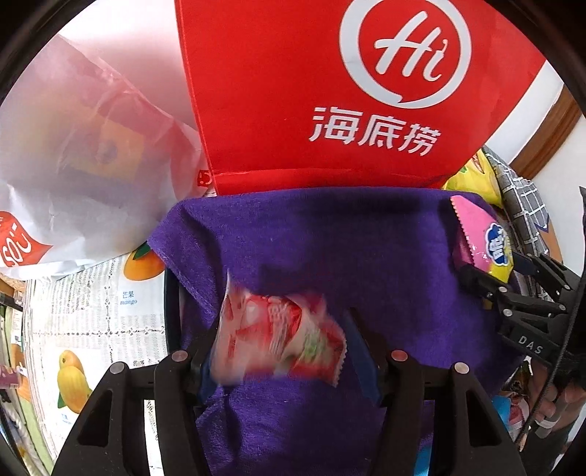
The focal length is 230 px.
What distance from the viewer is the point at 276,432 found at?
0.394 ft

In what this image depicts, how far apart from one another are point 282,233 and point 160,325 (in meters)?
0.119

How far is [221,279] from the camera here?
155 mm

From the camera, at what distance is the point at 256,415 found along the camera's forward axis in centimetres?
12.4

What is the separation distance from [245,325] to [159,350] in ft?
0.327

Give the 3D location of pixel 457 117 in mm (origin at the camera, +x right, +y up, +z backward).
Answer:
(116, 95, -100)

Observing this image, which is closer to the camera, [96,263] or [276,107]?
[276,107]

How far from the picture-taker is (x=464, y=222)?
14.3cm

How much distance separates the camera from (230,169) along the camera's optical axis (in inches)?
5.53

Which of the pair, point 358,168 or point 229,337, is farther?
point 358,168

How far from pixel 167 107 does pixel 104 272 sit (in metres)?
0.172

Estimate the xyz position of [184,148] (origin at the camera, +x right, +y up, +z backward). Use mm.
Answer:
(-87, 89, -159)

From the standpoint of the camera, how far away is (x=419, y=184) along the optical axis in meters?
0.173

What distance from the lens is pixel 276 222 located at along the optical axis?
16.9 cm

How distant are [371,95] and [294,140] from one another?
0.055 meters

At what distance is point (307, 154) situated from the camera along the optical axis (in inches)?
5.41

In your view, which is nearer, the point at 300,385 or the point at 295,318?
the point at 295,318
